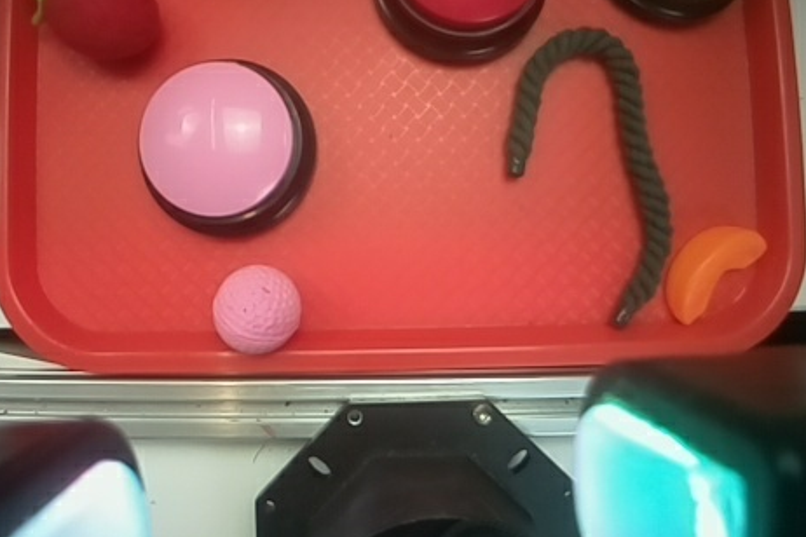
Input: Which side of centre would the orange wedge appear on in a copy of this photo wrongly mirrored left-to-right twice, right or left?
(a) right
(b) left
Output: a
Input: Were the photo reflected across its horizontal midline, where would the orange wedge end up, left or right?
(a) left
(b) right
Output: b
